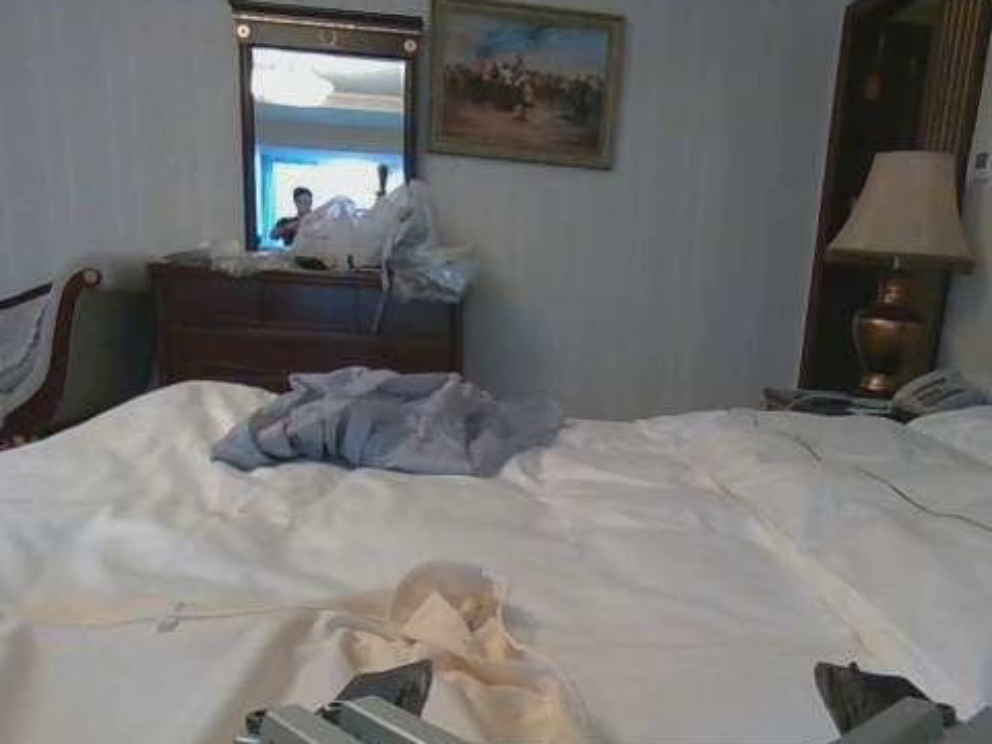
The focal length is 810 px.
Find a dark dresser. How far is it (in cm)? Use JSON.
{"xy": [257, 329], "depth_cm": 308.9}
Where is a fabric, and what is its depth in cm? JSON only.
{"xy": [432, 424], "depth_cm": 126.7}
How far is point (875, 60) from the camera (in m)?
3.416
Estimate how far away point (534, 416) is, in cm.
165.3
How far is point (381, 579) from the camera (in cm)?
77.2
